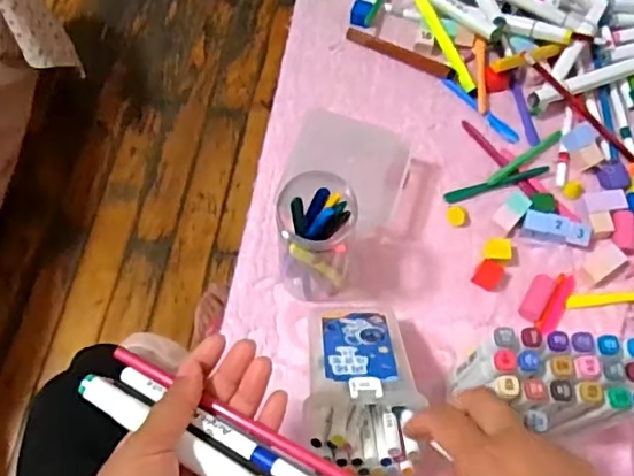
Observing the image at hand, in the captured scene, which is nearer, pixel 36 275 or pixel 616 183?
pixel 616 183

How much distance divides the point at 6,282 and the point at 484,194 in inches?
34.57

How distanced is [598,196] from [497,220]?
0.346ft

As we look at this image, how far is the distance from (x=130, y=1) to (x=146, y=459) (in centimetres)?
134.7

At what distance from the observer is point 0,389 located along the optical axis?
1.078m

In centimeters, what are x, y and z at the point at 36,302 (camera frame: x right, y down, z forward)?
(-49.5, 11.4, 113.7)

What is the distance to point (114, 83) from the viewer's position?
4.423ft

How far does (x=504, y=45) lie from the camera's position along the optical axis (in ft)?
2.337

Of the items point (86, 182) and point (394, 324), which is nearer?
point (394, 324)

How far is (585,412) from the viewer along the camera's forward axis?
0.442 metres

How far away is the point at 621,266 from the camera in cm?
61.9

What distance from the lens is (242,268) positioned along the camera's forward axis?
24.19 inches

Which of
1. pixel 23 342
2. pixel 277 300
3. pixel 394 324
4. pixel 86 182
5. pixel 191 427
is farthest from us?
pixel 86 182

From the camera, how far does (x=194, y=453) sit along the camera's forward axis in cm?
35.5

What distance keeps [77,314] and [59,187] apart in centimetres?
27.0

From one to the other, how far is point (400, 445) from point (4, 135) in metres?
0.937

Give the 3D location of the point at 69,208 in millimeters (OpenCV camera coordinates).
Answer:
(-473, -56, 1233)

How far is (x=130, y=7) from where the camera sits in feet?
4.774

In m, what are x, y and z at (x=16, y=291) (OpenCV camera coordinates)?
(-0.529, 0.094, 1.137)

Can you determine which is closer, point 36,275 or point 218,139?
point 36,275

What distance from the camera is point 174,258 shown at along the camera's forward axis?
1.189m

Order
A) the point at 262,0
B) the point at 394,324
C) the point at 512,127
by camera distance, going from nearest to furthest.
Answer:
the point at 394,324 < the point at 512,127 < the point at 262,0

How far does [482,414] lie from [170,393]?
0.178 meters
